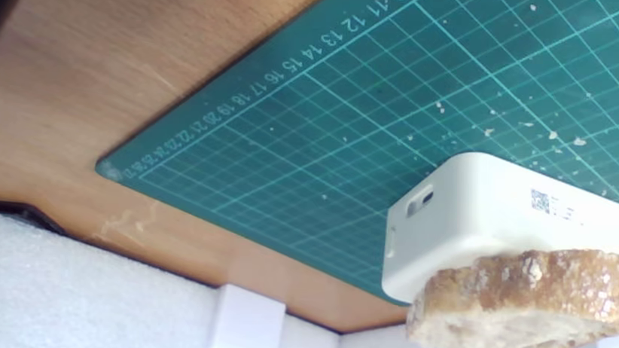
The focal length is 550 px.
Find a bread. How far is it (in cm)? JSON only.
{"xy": [516, 308], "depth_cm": 29.2}
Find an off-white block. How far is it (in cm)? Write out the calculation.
Location: (249, 315)
Endpoints: (214, 320), (281, 331)
Apparent size = sqrt((281 - 214)^2 + (331 - 320)^2) = 68 px
Real size ≈ 7.8 cm
Distance = focal length * real size / apparent size = 550 * 7.8 / 68 = 63.1 cm
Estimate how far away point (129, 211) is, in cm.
47.1
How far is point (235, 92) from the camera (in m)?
0.33
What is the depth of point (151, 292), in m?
0.55
